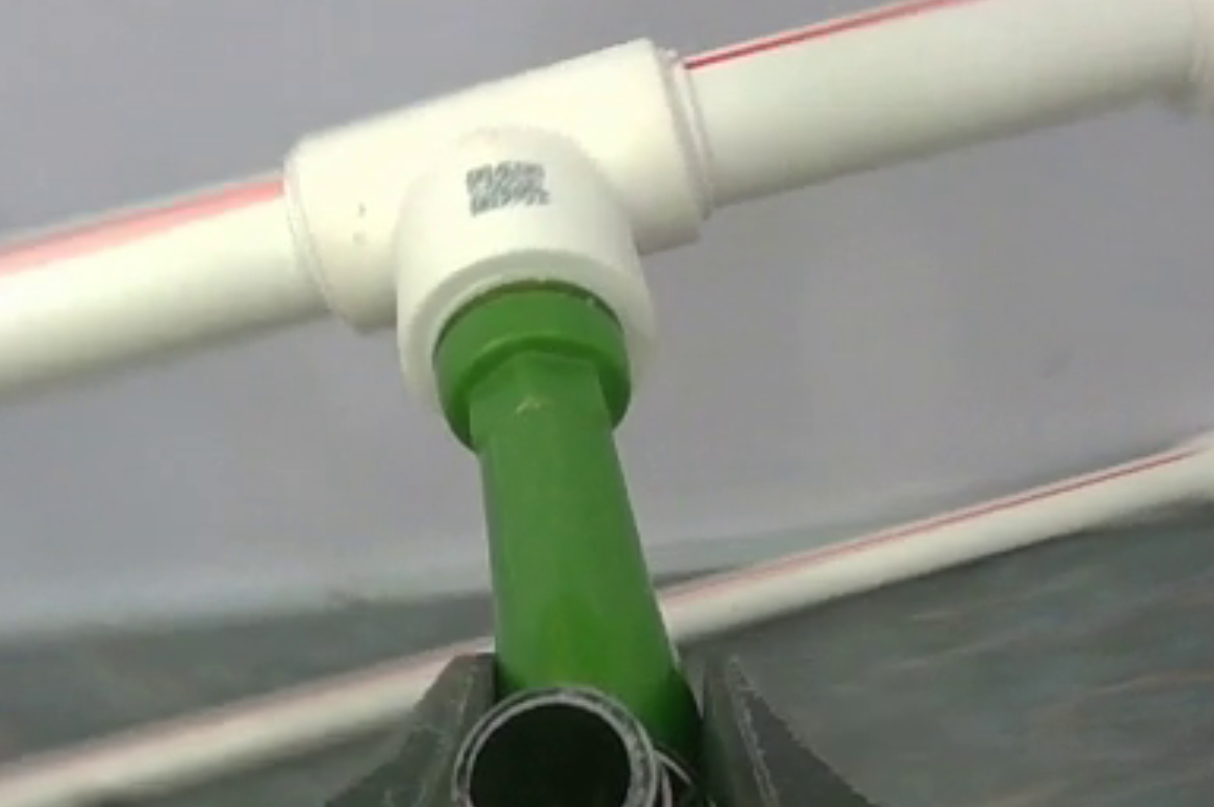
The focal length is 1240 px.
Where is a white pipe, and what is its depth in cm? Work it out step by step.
Position in the image: (982, 61)
Edge pixels: (700, 130), (1193, 7)
Size in the image = √((1193 - 700)² + (130 - 7)²) = 508 px
True size ≈ 8.0 cm
Depth = focal length × true size / size in the image = 1240 × 8.0 / 508 = 19.5 cm
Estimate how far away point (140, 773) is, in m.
0.60
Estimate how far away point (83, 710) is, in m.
0.66
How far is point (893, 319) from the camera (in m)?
0.56
